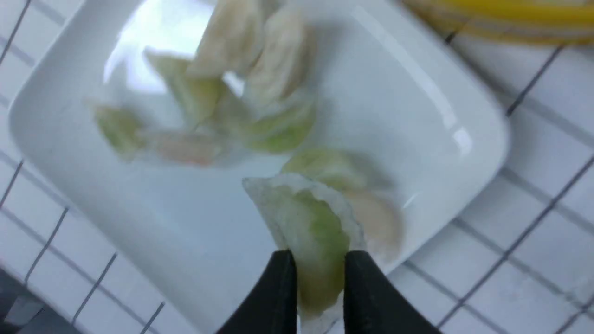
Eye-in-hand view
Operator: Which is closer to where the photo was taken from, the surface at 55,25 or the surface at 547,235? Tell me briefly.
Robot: The surface at 547,235 is closer.
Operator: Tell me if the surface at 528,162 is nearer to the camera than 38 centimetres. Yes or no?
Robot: Yes.
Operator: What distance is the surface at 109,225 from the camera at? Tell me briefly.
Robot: It's about 28.2 centimetres away.
